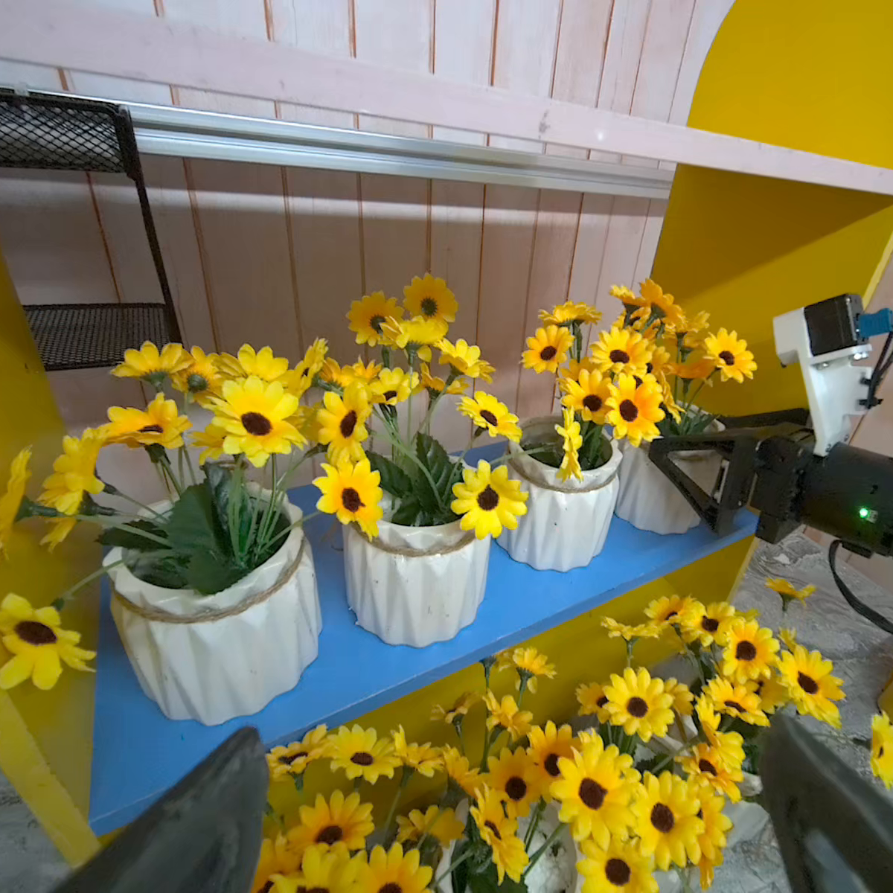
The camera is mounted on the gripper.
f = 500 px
Which way, left or right, should the blue board located at 151,749 be pushed, as seen from the camera, to bring it to the middle of the picture?
Answer:
Right.
Would a small leftward shift of the gripper, as seen by the wrist camera, take it toward or away from the sunflower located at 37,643?
Answer:
Toward.
With x growing to the right, is centre_x minus the sunflower's x greater than zero?
Answer:
Yes.
Suppose the picture is shown in a mirror. Does the blue board located at 151,749 then appear on the left?
Answer:
No.
